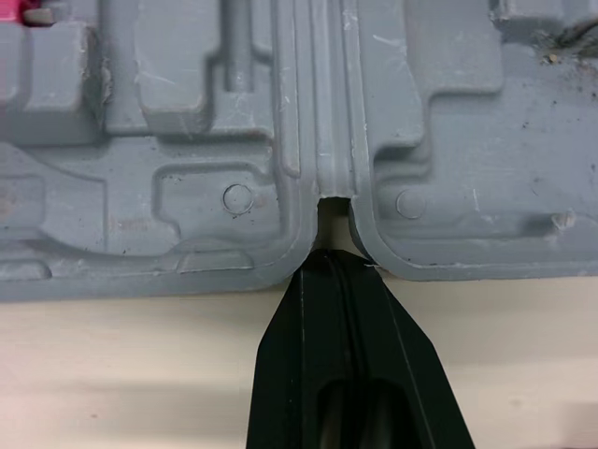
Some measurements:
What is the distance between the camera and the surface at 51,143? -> That's 8.7 centimeters.
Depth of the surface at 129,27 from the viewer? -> It's 9.0 centimeters away.
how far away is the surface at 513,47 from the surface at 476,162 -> 3.7 centimeters
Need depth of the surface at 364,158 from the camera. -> 8.4 centimeters.
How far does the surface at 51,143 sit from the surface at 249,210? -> approx 5.0 centimeters
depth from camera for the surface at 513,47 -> 10.4 centimeters from the camera.
